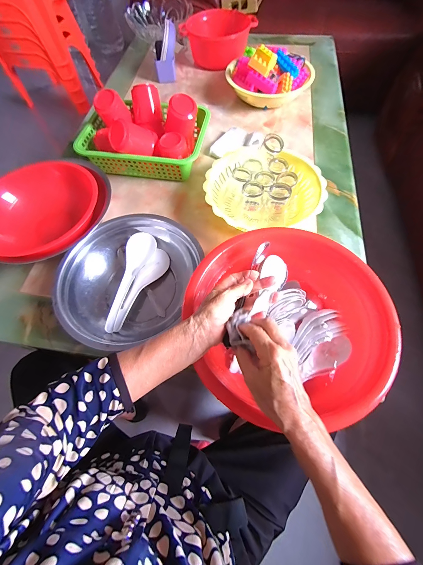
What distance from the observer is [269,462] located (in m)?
0.429

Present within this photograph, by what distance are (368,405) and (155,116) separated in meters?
0.734

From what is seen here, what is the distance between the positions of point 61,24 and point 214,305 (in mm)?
2043

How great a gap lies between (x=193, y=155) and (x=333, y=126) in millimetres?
437

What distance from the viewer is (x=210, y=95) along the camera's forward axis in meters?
0.800

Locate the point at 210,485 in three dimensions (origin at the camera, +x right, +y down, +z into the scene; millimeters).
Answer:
(-2, 334, 404)

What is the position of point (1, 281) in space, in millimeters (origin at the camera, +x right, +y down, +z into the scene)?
(-436, -1, 510)

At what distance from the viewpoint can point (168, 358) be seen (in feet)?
1.015

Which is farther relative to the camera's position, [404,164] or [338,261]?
[404,164]

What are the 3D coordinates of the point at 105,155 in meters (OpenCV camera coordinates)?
(-0.248, -0.296, 0.572)

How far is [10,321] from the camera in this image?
48.2 cm

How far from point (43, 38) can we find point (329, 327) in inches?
80.49

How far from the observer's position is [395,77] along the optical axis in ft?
3.870

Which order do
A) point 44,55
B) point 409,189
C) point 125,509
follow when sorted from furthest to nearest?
point 44,55 > point 409,189 > point 125,509

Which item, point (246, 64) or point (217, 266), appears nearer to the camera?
point (217, 266)

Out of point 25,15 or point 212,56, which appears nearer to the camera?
point 212,56

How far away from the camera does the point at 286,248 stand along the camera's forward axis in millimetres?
441

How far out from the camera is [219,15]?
851mm

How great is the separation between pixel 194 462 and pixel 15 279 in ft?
1.652

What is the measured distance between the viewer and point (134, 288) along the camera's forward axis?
46.1 centimetres

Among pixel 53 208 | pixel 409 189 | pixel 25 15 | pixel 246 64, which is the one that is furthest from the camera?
pixel 25 15

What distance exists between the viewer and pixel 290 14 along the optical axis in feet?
3.867

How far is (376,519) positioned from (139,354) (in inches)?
10.95
